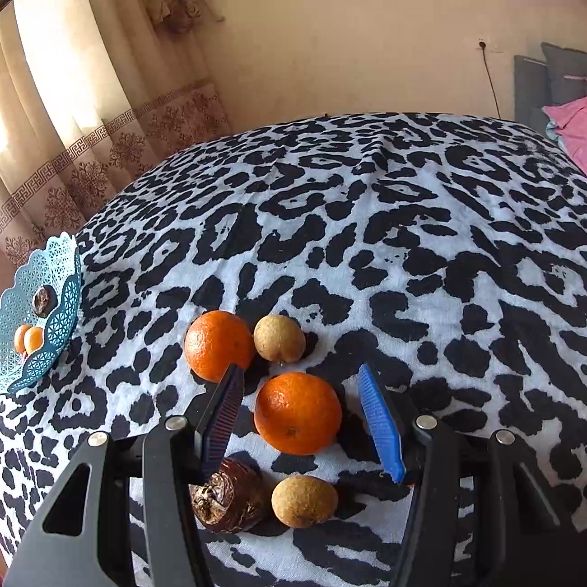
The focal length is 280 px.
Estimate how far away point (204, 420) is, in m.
0.078
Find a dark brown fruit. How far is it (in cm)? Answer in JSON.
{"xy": [231, 502], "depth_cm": 9.4}
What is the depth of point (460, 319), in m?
0.140
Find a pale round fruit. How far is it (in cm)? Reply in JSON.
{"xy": [279, 339], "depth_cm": 14.0}
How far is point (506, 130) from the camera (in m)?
0.261
